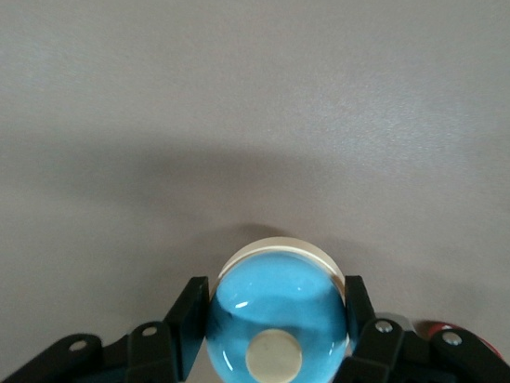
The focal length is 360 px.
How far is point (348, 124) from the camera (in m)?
0.200
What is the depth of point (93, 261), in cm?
19.8
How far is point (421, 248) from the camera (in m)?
0.204
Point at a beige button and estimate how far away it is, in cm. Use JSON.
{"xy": [273, 355], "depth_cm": 12.6}
